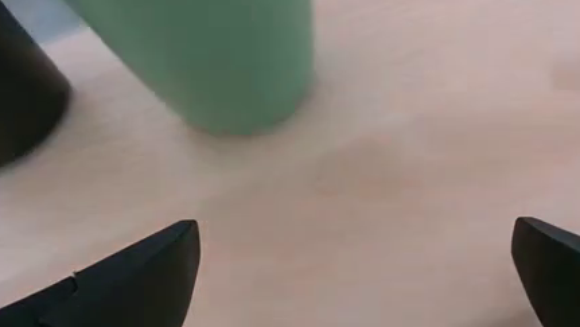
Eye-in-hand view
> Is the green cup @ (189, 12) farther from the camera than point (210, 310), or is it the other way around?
Point (210, 310).
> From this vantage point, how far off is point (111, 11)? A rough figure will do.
~11 cm.
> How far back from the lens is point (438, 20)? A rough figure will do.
~17 cm.
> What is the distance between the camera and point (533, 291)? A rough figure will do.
~10 cm.
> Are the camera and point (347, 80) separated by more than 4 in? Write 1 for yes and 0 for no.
1
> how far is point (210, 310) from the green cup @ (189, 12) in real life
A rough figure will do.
~8 cm.
